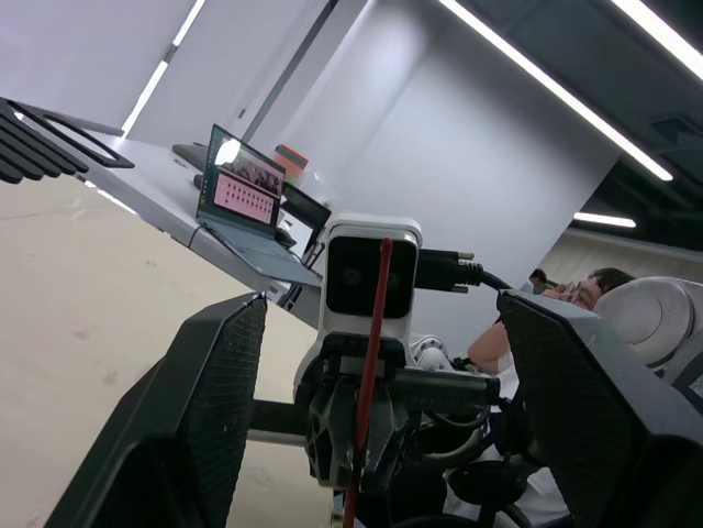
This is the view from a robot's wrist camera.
**Question:** the depth at point x=667, y=377?
**Answer:** About 23.1 centimeters from the camera.

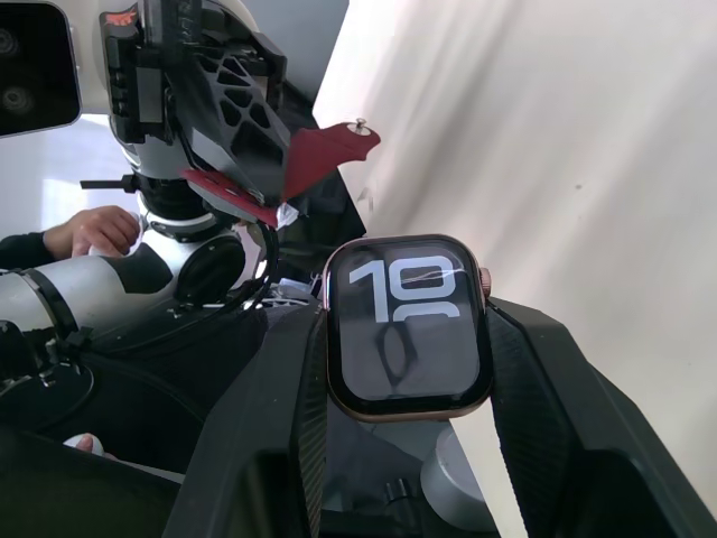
**Question:** the depth at point x=224, y=397?
**Answer:** About 6.8 centimeters from the camera.

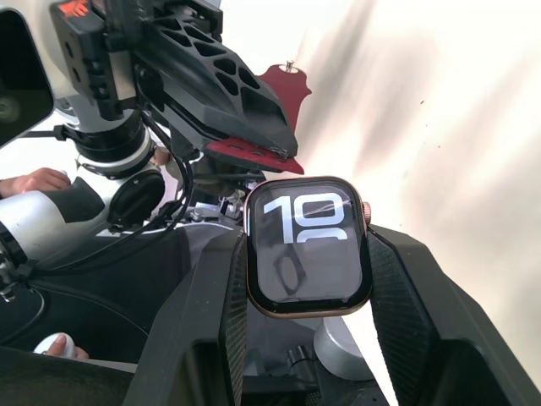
**Question:** the depth at point x=316, y=222?
**Answer:** About 9.8 centimeters from the camera.

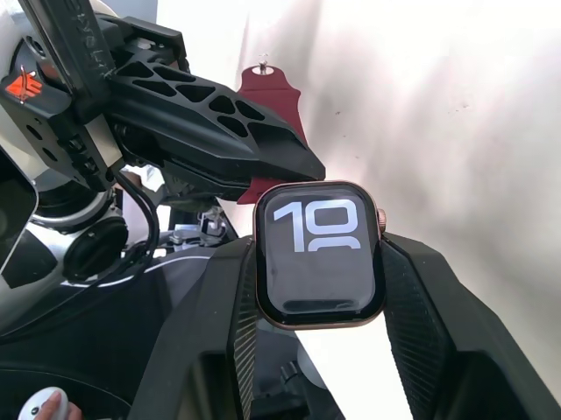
**Question:** the depth at point x=444, y=192?
**Answer:** About 11.7 centimeters from the camera.

